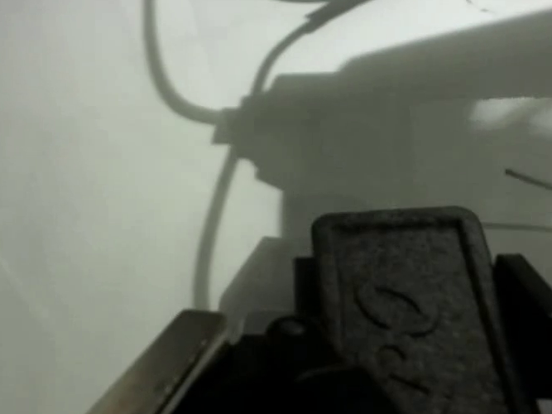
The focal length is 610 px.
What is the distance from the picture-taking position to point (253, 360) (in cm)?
11.9

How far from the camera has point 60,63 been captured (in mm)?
406

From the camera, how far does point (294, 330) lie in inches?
4.74

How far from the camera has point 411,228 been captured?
0.541ft

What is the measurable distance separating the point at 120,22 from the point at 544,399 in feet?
1.19

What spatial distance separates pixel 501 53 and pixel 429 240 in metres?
0.18

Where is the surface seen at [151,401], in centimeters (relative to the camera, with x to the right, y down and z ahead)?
(-2.0, 3.1, 9.8)

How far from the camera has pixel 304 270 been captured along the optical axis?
15.0 cm

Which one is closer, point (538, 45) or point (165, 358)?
point (165, 358)

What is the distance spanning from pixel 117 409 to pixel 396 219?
3.73 inches

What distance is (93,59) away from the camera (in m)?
0.40

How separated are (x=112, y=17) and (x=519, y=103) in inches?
10.79

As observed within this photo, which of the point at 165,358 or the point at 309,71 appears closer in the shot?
the point at 165,358

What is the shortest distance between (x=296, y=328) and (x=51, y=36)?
37.2 cm

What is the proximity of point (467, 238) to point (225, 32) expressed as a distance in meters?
0.26

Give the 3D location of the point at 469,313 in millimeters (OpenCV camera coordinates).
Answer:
(47, 26, 145)

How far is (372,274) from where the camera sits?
0.505 feet

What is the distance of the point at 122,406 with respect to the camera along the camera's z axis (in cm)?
9.7

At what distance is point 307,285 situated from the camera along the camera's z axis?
148mm

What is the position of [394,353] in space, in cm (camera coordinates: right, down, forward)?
(2.8, 3.4, 13.9)
